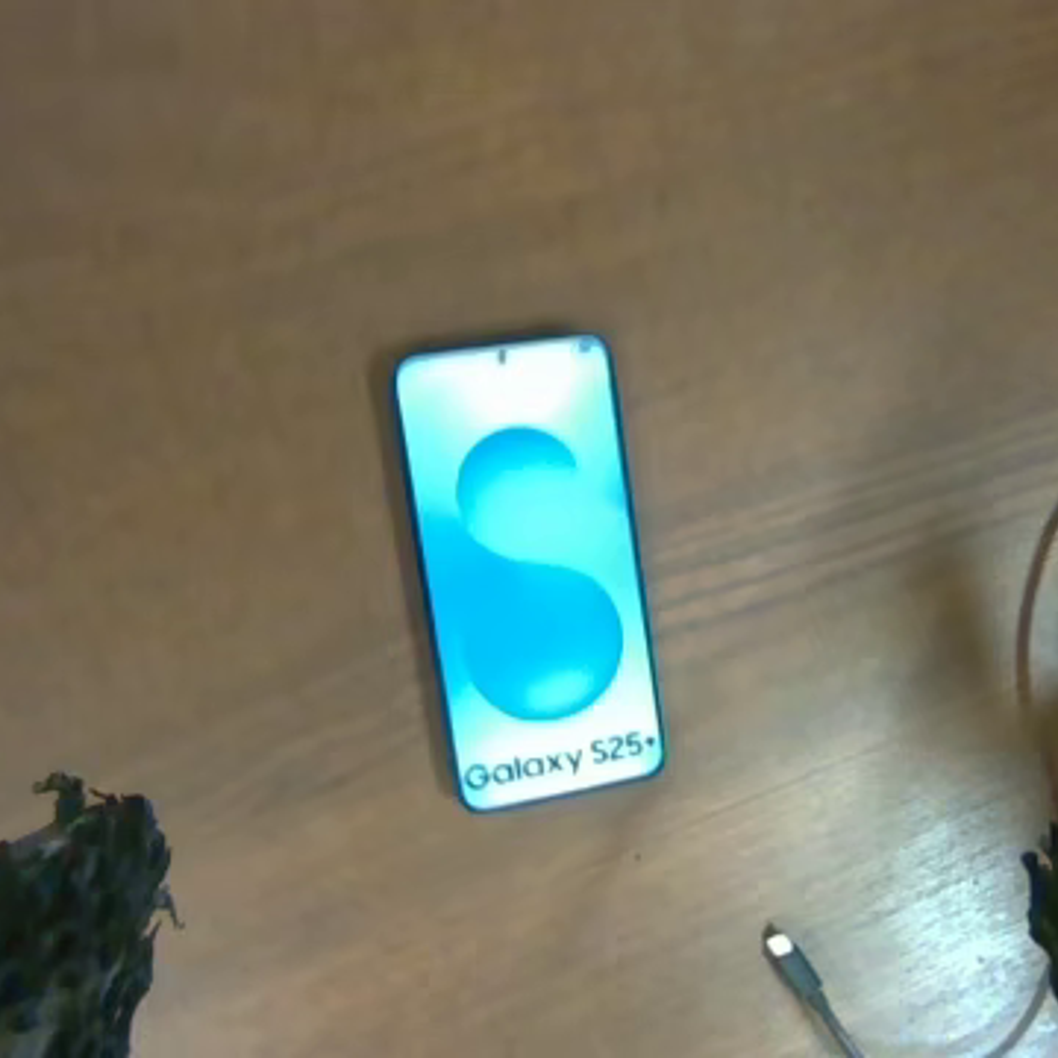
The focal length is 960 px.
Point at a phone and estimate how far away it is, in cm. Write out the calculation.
Pixel: (504, 407)
Edges: (499, 345), (561, 794)
Apparent size = √((561 − 499)² + (794 − 345)²) = 453 px
Real size ≈ 15.6 cm
Depth = focal length × real size / apparent size = 960 × 15.6 / 453 = 33.1 cm
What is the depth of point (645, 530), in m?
0.345
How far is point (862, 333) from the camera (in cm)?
36.1
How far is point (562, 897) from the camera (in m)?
0.346
